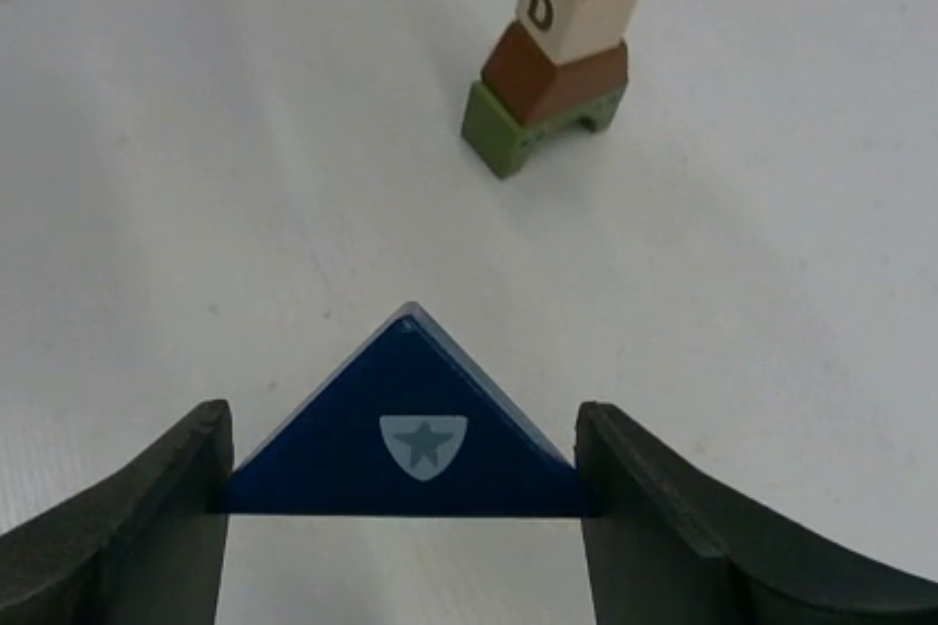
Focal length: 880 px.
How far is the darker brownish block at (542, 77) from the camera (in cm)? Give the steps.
Actual size ~ 5.0 cm
Endpoints: (486, 67), (609, 91)
Size in pixels = sqrt((609 - 486)**2 + (91 - 67)**2) = 125 px
Depth = focal length * actual size / size in pixels = 880 * 5.0 / 125 = 35.2 cm
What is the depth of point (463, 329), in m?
0.32
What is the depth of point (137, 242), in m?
0.32
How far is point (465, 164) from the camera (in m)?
0.36
